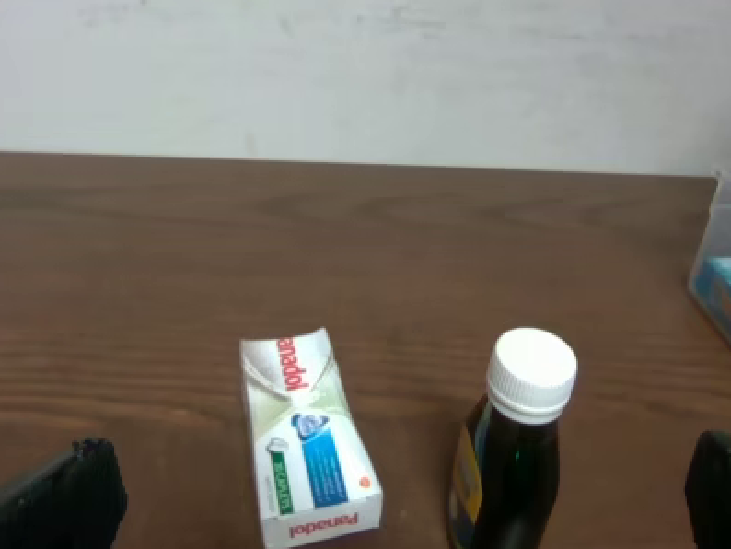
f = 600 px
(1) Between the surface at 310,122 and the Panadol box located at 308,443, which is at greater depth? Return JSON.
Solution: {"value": "surface at 310,122"}
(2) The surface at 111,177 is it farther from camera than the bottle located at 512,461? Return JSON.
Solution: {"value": true}
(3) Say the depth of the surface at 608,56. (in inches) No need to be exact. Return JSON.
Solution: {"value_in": 22}
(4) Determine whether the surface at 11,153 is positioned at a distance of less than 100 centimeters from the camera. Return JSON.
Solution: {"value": true}
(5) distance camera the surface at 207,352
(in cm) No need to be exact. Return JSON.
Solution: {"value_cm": 37}
